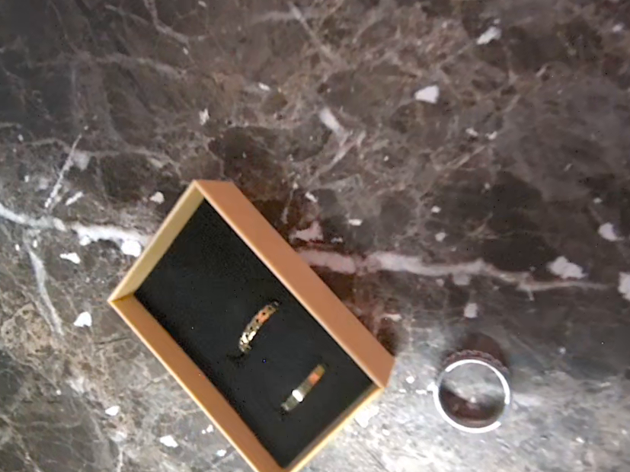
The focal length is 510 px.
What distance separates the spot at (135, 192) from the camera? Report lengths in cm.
18.2 centimeters
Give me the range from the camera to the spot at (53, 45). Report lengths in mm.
186 millimeters
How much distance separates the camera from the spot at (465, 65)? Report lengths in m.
0.149 meters
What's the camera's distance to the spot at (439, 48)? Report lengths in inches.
5.9 inches
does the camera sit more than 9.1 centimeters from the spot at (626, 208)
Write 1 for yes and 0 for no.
1
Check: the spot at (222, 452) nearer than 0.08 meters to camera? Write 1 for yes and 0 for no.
0
